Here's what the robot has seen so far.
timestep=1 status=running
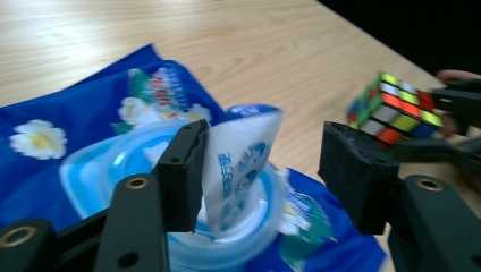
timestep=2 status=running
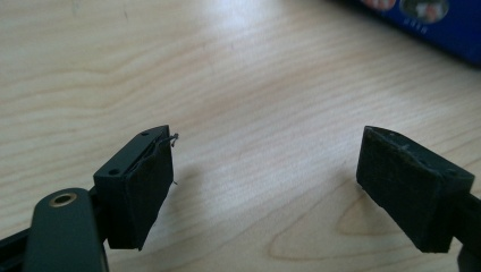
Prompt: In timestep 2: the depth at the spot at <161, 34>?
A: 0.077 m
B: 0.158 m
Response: B

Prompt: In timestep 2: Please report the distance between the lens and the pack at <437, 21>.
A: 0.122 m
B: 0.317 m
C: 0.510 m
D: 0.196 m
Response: A

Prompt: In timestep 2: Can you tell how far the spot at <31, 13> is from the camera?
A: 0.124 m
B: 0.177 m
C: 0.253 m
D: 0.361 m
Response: B

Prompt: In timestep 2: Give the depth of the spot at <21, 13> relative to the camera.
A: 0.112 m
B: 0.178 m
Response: B

